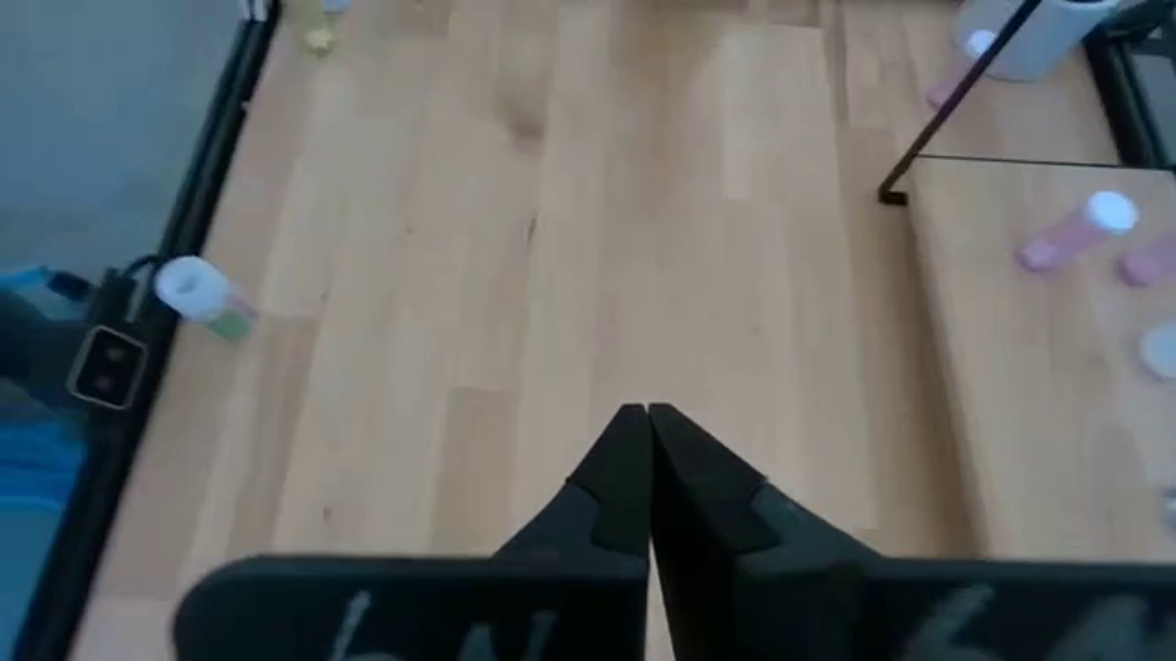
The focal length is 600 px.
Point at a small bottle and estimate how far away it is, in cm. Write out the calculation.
Location: (197, 292)
Edge pixels: (163, 265), (248, 329)
Size in pixels = √((248 − 163)² + (329 − 265)²) = 106 px
Physical size ≈ 6.3 cm
Distance from the camera = focal length × physical size ÷ size in pixels = 600 × 6.3 ÷ 106 = 35.7 cm
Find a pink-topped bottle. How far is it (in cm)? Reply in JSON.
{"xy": [1149, 263], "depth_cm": 38.4}
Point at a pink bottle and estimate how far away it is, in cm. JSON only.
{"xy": [1105, 219], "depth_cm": 34.4}
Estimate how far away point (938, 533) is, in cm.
37.7
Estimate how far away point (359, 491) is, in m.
0.371
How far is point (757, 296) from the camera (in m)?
0.432
